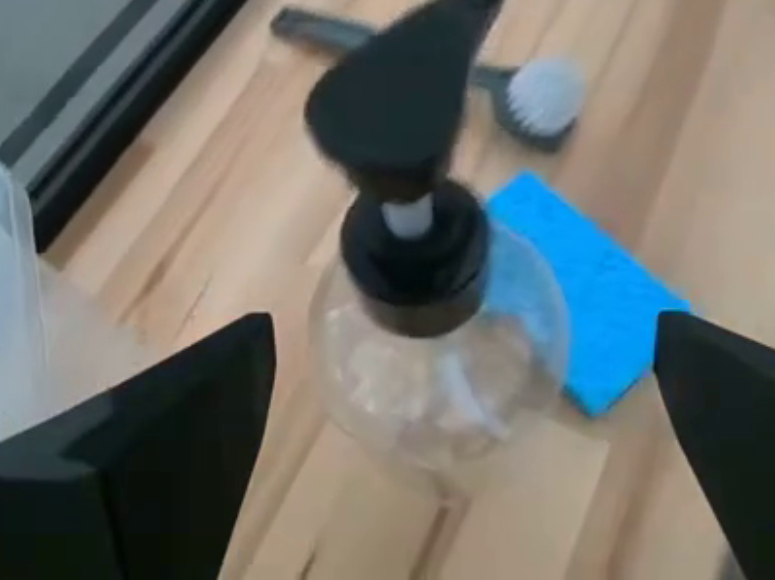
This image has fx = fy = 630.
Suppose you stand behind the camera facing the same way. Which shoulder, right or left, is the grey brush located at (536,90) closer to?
right
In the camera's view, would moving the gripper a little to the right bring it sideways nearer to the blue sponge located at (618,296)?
yes
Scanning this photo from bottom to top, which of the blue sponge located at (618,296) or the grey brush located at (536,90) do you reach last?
the grey brush
